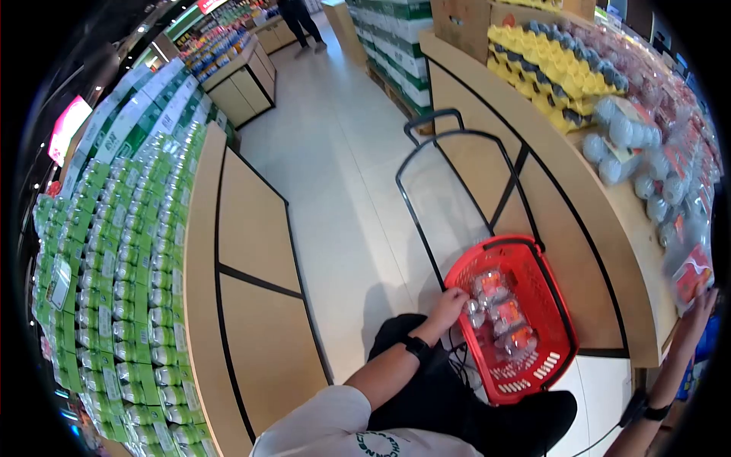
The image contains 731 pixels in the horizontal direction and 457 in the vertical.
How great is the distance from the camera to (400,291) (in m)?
0.956

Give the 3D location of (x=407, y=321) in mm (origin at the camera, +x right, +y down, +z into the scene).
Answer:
(90, 225, 588)

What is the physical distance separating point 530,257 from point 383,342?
0.492 meters

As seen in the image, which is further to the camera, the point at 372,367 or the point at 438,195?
the point at 438,195

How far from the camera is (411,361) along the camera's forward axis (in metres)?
0.425

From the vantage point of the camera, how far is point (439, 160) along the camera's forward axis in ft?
3.749

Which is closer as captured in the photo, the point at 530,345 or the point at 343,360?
the point at 530,345

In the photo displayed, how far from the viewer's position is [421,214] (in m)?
1.123

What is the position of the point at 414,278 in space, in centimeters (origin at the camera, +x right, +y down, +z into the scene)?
(17.0, 17.5, 94.6)

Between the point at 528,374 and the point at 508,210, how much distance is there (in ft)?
1.803

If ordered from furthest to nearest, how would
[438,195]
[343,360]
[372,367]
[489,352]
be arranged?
[438,195]
[343,360]
[489,352]
[372,367]

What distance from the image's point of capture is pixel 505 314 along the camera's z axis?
655 mm

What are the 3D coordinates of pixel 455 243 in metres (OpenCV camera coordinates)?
(0.359, 0.031, 0.987)

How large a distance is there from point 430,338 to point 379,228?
26.09 inches

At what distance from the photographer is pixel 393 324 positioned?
23.51 inches

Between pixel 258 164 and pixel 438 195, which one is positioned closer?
pixel 438 195

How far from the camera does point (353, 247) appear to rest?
3.469 feet

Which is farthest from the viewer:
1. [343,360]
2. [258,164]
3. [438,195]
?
[258,164]

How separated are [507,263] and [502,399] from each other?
0.460m

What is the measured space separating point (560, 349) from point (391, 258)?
75.8 centimetres

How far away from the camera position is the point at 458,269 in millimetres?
617

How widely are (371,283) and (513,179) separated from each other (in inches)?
27.04

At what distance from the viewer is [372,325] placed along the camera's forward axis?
92.3 cm
